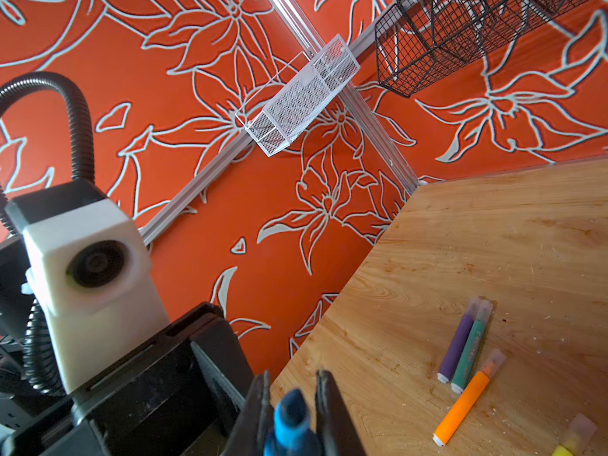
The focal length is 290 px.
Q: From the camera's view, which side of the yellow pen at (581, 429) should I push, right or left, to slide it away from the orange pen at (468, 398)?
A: left
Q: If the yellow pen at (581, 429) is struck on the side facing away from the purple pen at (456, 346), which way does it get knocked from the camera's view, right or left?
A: left
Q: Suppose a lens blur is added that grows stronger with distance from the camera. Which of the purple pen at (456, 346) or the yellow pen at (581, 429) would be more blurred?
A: the purple pen
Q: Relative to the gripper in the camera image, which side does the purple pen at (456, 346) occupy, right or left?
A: right
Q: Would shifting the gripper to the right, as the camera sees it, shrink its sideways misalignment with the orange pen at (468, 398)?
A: yes
